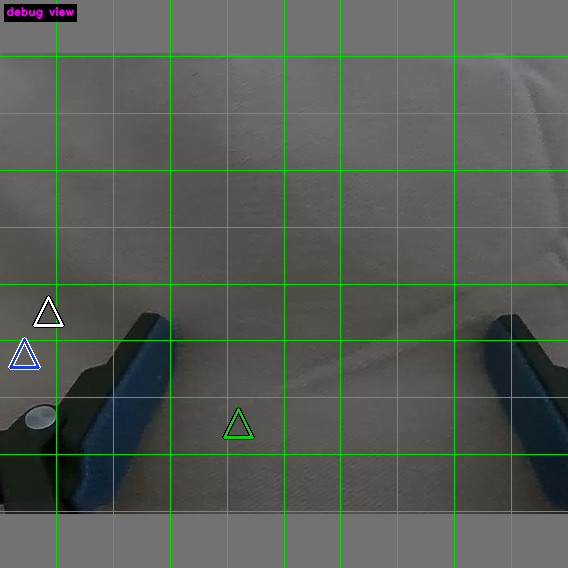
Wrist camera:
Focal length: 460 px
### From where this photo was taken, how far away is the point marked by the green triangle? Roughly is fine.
Approximately 105mm

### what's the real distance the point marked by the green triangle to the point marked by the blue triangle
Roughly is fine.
Approximately 59mm

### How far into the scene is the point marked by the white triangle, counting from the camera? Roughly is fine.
Approximately 111mm

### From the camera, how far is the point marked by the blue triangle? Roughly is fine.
Approximately 109mm

